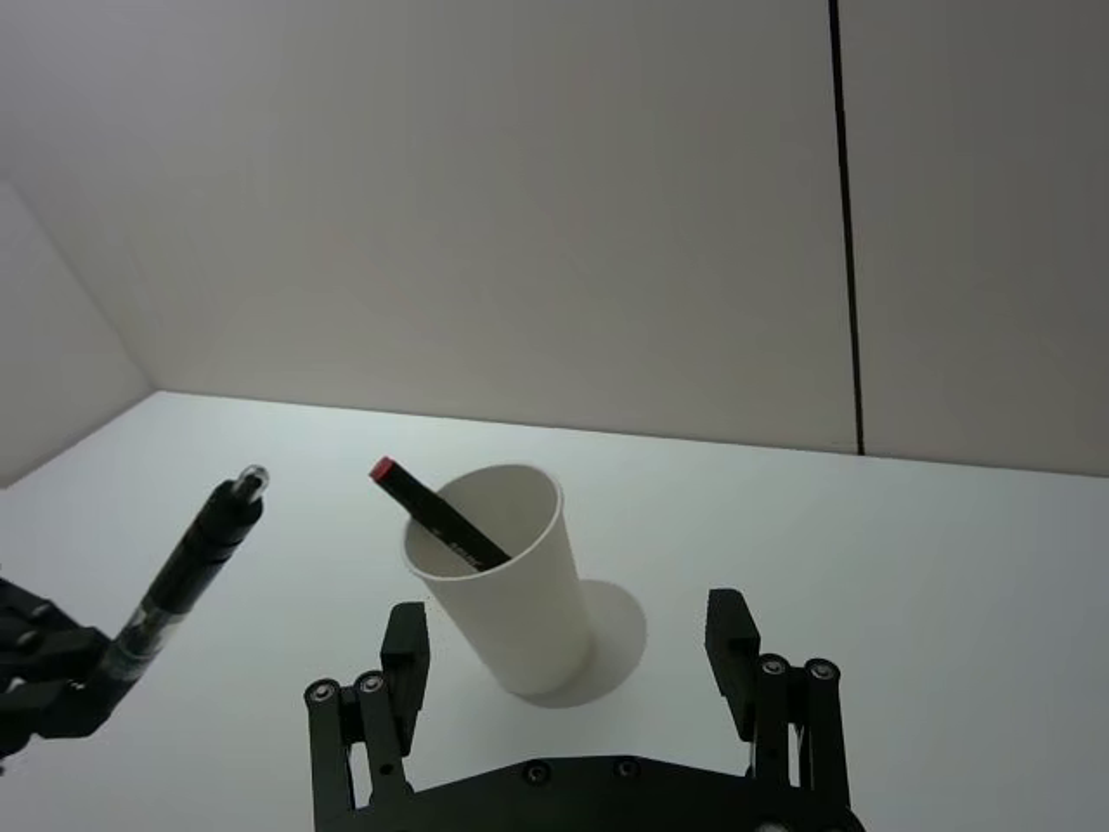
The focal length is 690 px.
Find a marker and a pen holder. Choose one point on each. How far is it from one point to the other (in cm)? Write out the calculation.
Marker: at (428, 510), depth ≈ 36.3 cm
Pen holder: at (522, 616), depth ≈ 33.8 cm
Gap in the image plane ≈ 7.1 cm
Depth gap = 36.3 - 33.8 = 2.5 cm
Total distance = √(gap in the image plane² + depth gap²) = √(7.1² + 2.5²) = 7.5 cm
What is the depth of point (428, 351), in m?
0.64
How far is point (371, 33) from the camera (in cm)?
46.5
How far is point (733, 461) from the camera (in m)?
0.51
